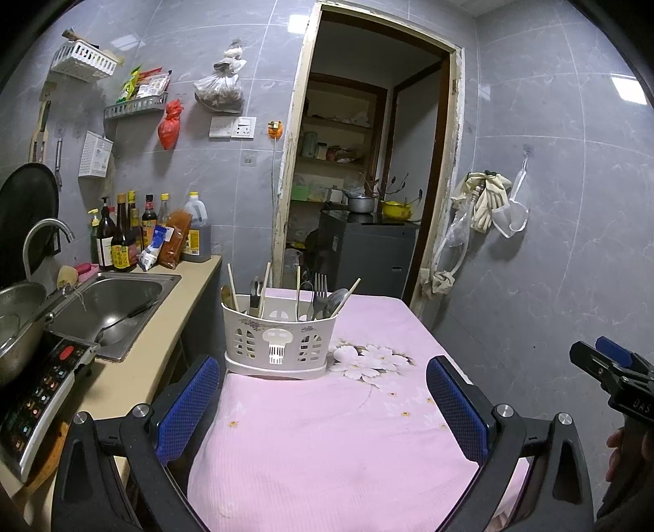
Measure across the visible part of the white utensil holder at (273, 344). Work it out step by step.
Actual size ≈ 17.3 cm
Edge pixels: (225, 333), (329, 340)
Size in pixels = √((329 - 225)² + (340 - 333)²) = 104 px
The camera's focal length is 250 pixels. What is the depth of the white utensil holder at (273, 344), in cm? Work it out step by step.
Distance from the camera = focal length × actual size / size in pixels = 250 × 17.3 / 104 = 41.6 cm
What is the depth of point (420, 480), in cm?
24.5
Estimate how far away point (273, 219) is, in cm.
92.9
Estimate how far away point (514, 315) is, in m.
0.742
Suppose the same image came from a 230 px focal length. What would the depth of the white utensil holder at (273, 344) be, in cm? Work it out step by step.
Distance from the camera = focal length × actual size / size in pixels = 230 × 17.3 / 104 = 38.3 cm
